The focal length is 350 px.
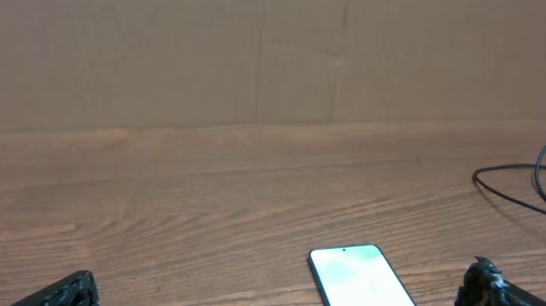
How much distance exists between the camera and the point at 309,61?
624 millimetres

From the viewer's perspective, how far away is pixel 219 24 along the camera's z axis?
56.2 centimetres

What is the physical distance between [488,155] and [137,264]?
57.6cm

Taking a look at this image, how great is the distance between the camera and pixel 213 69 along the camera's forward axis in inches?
23.23

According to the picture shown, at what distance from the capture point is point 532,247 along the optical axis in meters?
0.39

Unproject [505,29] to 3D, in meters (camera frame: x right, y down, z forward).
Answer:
(0.450, -0.239, 0.690)

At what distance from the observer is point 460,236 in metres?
0.40

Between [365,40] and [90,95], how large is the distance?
0.47 meters

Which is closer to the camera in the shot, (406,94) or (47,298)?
(47,298)

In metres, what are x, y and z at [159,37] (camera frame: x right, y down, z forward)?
(-0.176, -0.179, 0.549)

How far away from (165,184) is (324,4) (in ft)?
1.28

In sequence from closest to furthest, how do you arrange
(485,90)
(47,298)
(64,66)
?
(47,298), (64,66), (485,90)

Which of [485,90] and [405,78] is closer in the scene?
[405,78]

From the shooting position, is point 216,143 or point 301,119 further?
point 301,119

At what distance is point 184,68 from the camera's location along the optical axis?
578mm

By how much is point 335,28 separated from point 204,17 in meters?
0.22

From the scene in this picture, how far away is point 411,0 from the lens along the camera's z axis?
0.62 meters

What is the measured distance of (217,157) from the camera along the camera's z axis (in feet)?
1.72

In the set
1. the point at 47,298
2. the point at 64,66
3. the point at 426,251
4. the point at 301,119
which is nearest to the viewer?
the point at 47,298

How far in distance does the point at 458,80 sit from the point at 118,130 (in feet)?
2.15

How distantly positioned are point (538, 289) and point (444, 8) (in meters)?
0.50

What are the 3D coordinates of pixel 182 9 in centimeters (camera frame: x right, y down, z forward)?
(-13.8, -21.9, 54.0)

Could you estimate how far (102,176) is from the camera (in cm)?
45.5
